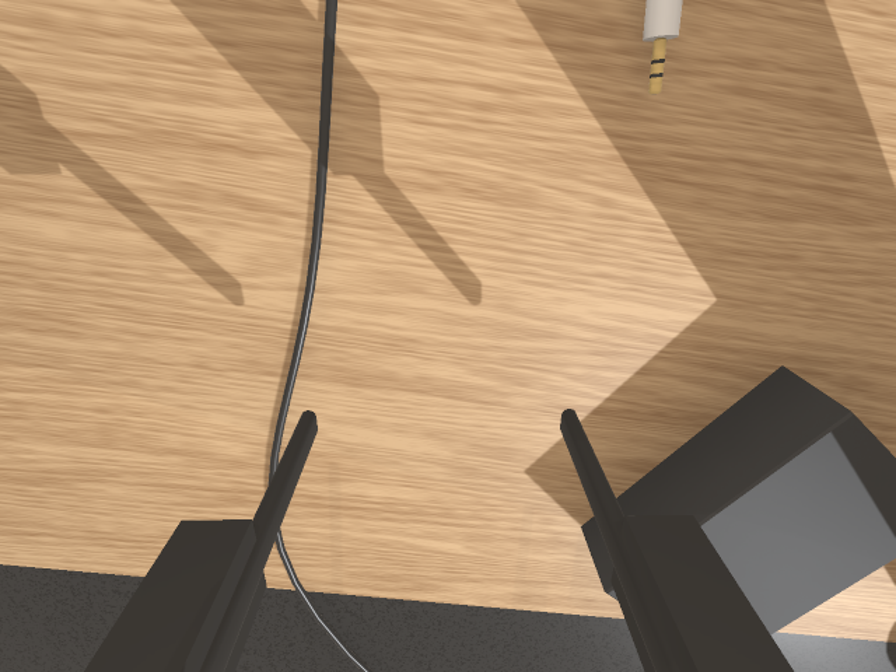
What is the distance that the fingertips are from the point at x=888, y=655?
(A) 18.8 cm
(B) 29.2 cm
B
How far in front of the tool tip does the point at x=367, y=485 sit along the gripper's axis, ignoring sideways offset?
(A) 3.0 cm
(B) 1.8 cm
A
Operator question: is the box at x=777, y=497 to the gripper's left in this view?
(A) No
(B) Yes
A
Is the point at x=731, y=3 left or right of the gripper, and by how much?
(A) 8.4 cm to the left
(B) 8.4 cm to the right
B
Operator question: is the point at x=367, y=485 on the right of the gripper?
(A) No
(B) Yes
A
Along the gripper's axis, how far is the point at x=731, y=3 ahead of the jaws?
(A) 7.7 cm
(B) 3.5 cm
B
